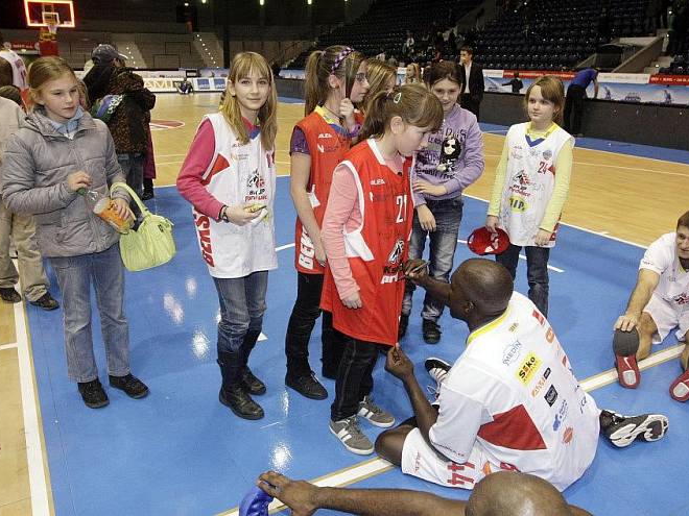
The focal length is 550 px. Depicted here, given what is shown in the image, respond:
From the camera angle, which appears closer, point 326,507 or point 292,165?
point 326,507

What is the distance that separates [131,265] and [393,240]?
1.40 m

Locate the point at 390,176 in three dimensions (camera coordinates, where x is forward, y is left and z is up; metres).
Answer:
(2.41, -0.20, 0.36)

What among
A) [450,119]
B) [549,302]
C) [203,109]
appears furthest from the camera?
[203,109]

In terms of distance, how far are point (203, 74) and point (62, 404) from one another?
27.1 m

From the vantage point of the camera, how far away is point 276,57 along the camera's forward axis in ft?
111

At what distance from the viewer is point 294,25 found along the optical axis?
34.5 meters

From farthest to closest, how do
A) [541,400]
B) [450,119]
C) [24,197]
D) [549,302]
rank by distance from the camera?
[549,302] > [450,119] > [24,197] > [541,400]

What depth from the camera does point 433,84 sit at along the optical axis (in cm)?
336

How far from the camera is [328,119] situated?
8.97 ft

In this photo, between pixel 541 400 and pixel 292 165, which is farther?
pixel 292 165

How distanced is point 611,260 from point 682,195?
132 inches

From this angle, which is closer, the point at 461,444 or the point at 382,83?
the point at 461,444

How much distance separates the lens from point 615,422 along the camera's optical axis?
2.79 meters

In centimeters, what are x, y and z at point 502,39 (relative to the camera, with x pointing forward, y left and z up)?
(1900, -547, 759)

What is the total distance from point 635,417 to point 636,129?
1150 cm

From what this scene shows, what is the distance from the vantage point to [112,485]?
8.07ft

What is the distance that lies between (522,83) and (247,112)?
46.3ft

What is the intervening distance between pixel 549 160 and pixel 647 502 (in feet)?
6.44

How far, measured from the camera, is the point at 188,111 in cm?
1707

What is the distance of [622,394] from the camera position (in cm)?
327

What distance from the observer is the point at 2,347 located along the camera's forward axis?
363 cm

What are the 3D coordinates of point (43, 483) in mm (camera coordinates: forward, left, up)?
(2459, 1369, -1025)
